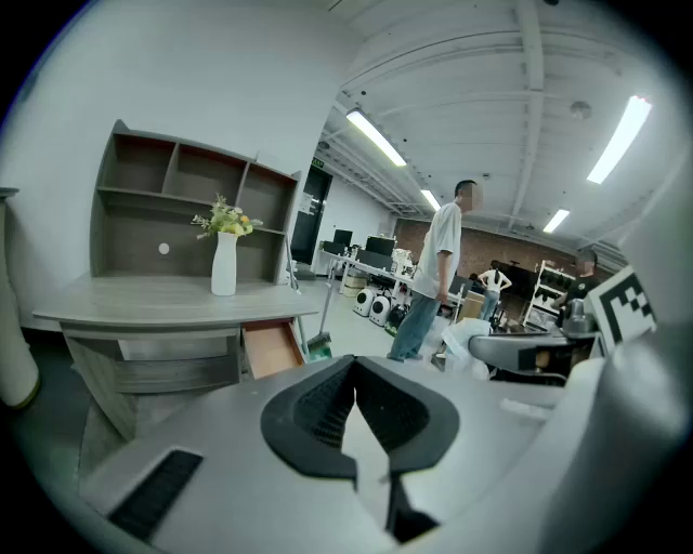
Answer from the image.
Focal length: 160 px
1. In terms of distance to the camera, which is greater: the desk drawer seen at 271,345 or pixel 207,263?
Pixel 207,263 is more distant.
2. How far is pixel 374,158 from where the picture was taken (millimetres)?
Around 2970 millimetres.
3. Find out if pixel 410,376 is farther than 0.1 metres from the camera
no
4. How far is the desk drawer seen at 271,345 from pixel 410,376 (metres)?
About 0.630 metres apart.
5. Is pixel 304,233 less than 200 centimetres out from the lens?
no
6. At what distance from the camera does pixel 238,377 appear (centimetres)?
About 53.3 centimetres.
